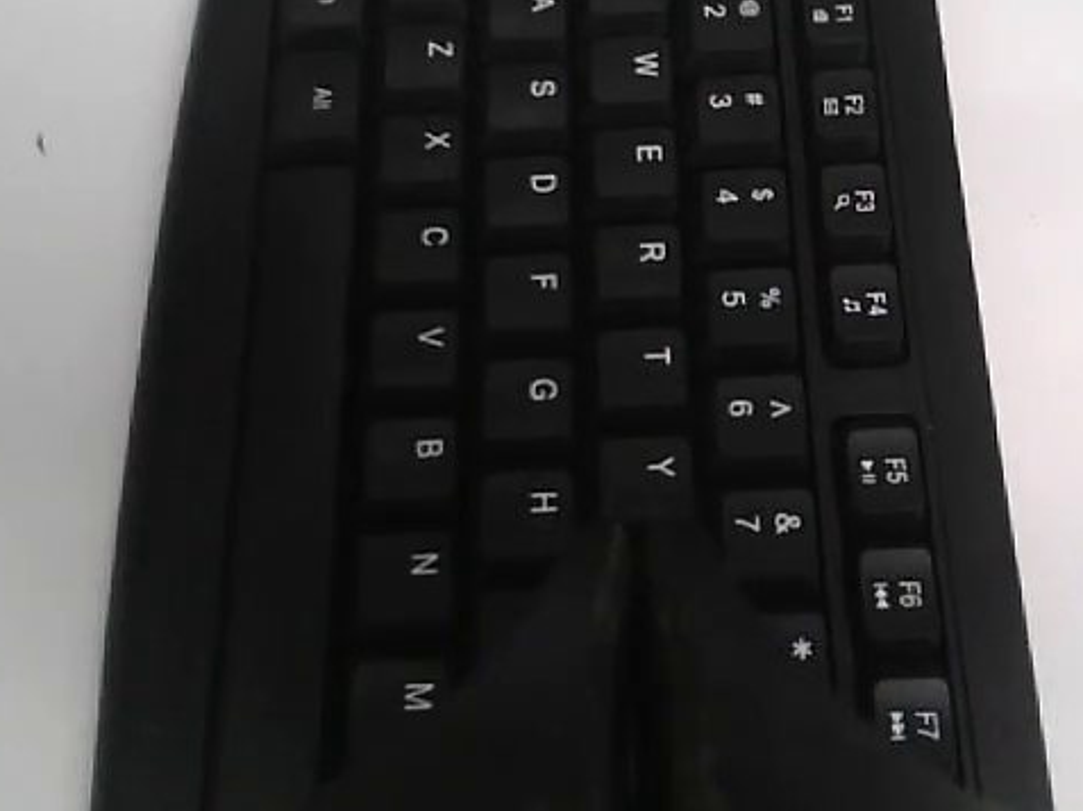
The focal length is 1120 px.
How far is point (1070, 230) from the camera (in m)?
0.217
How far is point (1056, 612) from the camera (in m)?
0.193
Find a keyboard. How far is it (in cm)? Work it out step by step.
Location: (564, 212)
Edges: (136, 398), (975, 299)
Apparent size = √((975 − 136)² + (398 − 299)²) = 845 px
Physical size ≈ 14.4 cm
Depth = focal length × physical size / apparent size = 1120 × 14.4 / 845 = 19.1 cm
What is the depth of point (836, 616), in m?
0.171
